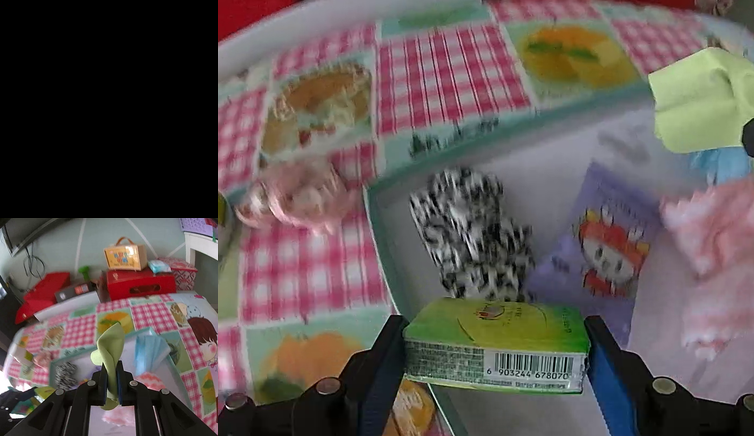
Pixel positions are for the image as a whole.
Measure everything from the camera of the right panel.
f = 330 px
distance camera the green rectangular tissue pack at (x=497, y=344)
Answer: approximately 10.0 centimeters
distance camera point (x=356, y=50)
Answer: approximately 28.6 centimeters
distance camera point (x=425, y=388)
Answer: approximately 15.5 centimeters
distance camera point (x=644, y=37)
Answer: approximately 29.3 centimeters
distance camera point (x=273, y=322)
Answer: approximately 18.3 centimeters
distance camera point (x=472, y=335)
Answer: approximately 10.5 centimeters
